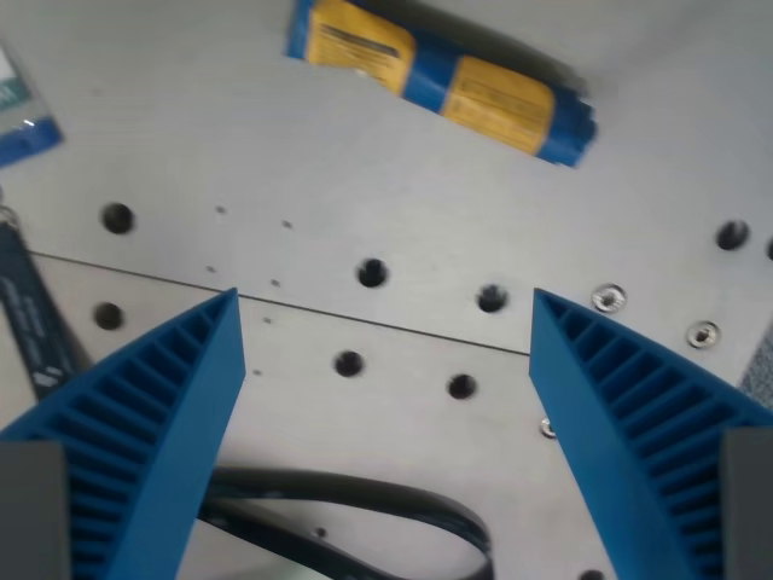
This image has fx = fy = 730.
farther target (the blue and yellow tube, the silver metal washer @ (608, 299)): the silver metal washer
